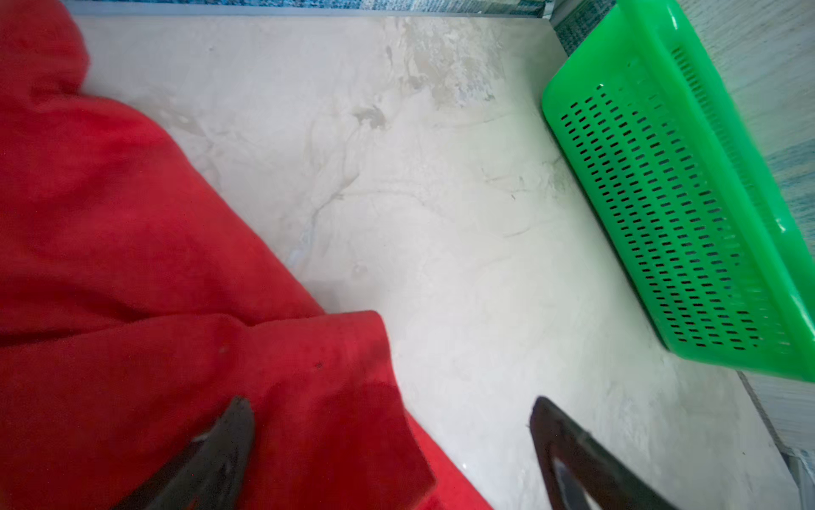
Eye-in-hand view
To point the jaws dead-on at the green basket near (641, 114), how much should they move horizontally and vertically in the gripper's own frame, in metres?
0.199 metres right and 0.075 metres up

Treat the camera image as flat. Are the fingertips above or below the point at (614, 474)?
above

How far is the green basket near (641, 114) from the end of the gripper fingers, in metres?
0.279 metres

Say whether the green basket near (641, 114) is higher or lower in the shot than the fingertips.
higher

